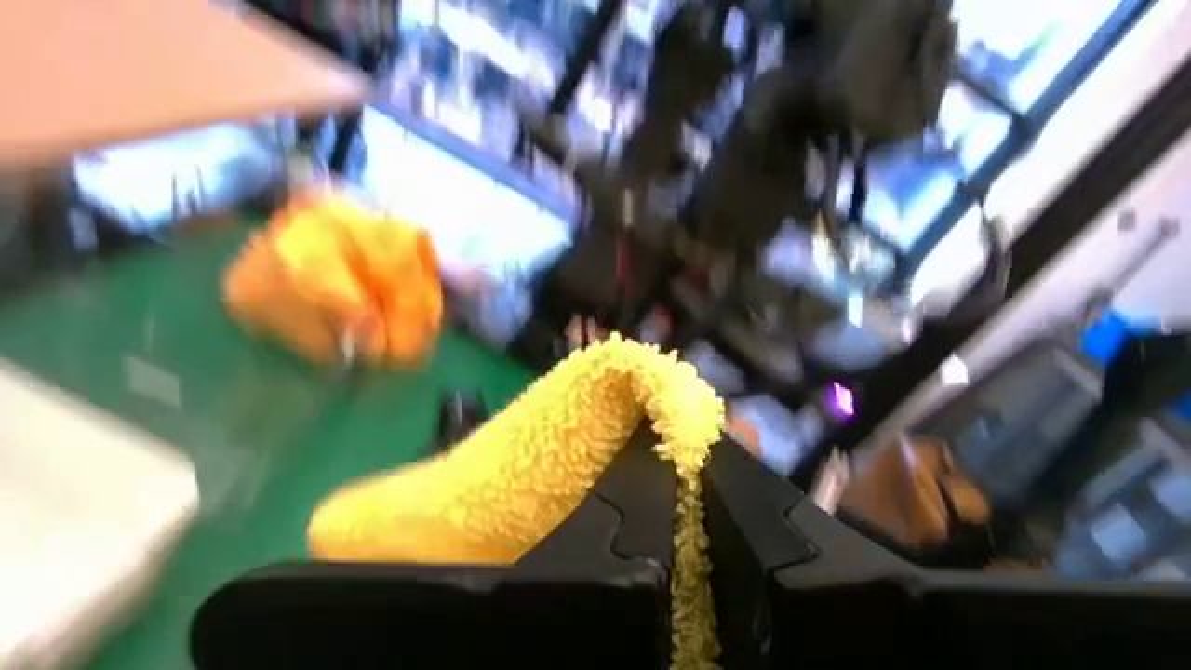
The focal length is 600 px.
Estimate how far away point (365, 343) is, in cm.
52.3
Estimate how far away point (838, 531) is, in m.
0.065
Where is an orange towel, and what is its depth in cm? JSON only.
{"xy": [332, 287], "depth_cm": 47.8}
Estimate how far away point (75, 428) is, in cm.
32.2
